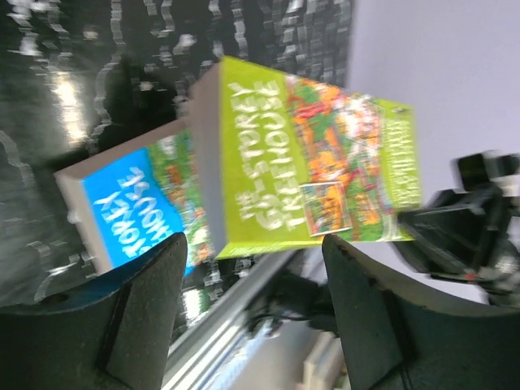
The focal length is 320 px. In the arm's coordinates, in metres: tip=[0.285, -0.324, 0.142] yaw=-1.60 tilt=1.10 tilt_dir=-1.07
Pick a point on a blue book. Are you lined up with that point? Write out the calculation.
Blue book: at (132, 195)
Spot straight below the gripper: (110, 193)
Offset right in the image: about 0.016 m
Offset up in the image: about -0.008 m
Image right, in the arm's axes = (cos(yaw), sin(yaw)) = (cos(-1.60), sin(-1.60)) = (-0.029, -1.000)
Image up, in the arm's axes = (-sin(yaw), cos(yaw)) = (1.000, -0.029)
Move = offset right * image right + offset up * image up = 0.016 * (-0.029, -1.000) + (-0.008) * (1.000, -0.029) = (-0.008, -0.016) m
Target = tip + move = (0.285, -0.324) + (-0.008, -0.016) = (0.277, -0.340) m
Distance to move = sqrt((-0.008)^2 + (-0.016)^2) = 0.018 m
Lined up (within 0.02 m)? 0.018 < 0.02, so yes
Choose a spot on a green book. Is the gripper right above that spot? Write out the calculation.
Green book: at (304, 160)
Spot straight below the gripper: (110, 193)
Offset right in the image: about 0.105 m
Offset up in the image: about 0.010 m
Image right, in the arm's axes = (cos(yaw), sin(yaw)) = (cos(-1.60), sin(-1.60)) = (-0.029, -1.000)
Image up, in the arm's axes = (-sin(yaw), cos(yaw)) = (1.000, -0.029)
Move = offset right * image right + offset up * image up = 0.105 * (-0.029, -1.000) + 0.010 * (1.000, -0.029) = (0.007, -0.105) m
Target = tip + move = (0.285, -0.324) + (0.007, -0.105) = (0.292, -0.429) m
Distance to move = sqrt(0.007^2 + (-0.105)^2) = 0.105 m
Lined up (within 0.02 m)? 0.105 >= 0.02, so no
